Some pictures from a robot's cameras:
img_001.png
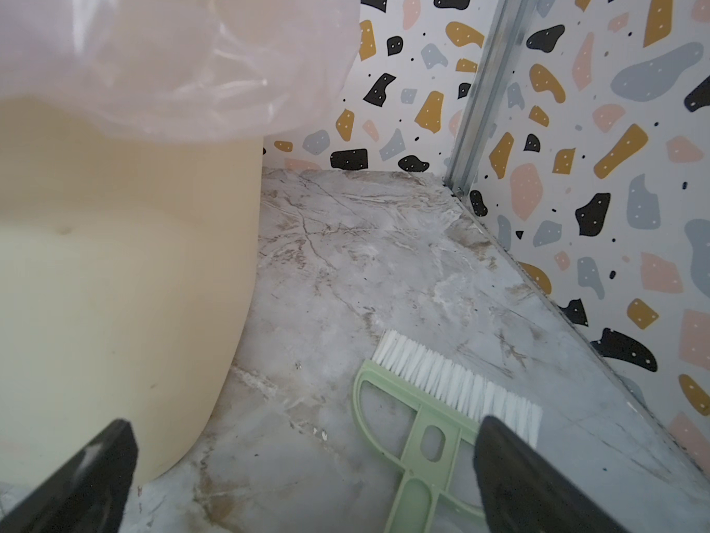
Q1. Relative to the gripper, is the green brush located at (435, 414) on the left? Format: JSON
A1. {"estimate": false}

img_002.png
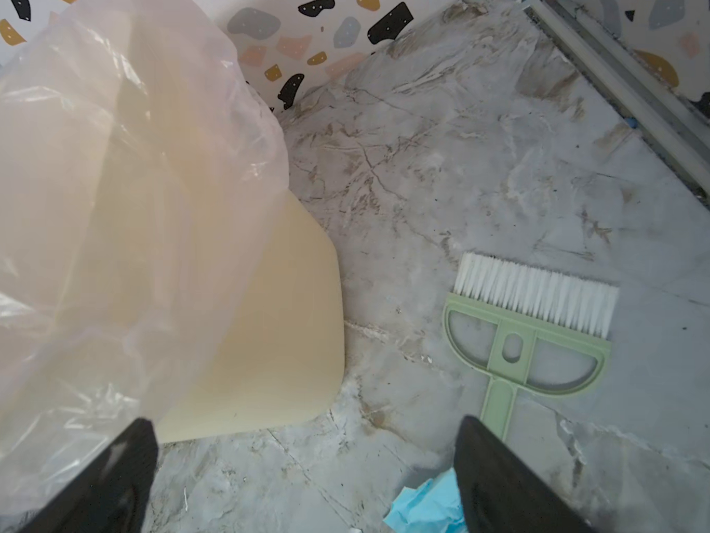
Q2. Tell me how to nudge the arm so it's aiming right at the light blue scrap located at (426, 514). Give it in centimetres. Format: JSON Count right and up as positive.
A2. {"right_cm": 8.8, "up_cm": -19.0}

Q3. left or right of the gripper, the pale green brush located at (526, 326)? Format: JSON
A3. {"estimate": "right"}

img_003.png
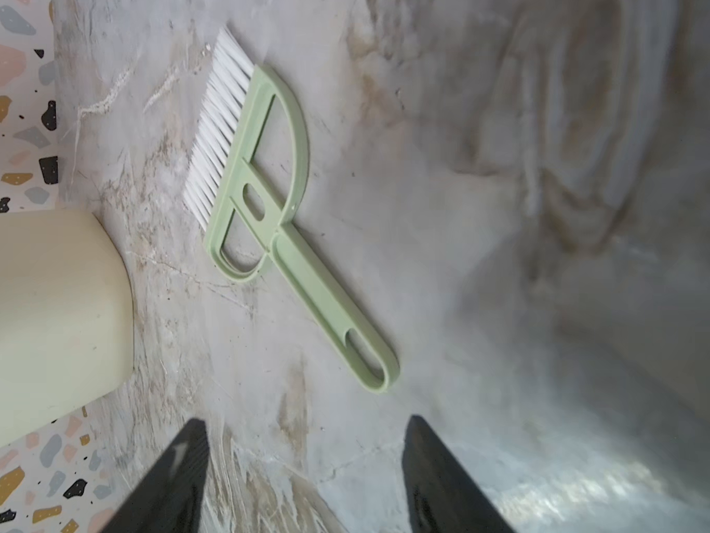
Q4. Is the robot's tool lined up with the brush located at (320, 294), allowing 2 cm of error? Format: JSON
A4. {"estimate": true}

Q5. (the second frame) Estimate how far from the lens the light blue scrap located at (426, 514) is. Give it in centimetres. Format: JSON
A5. {"estimate_cm": 24.9}

